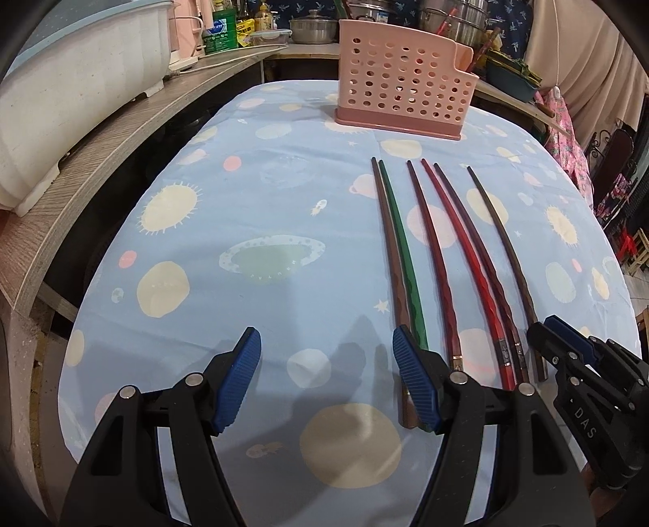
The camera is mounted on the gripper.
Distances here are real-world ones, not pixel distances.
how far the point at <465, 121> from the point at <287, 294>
about 437 mm
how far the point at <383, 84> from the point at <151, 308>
about 333 mm
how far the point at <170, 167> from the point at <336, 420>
about 301 mm
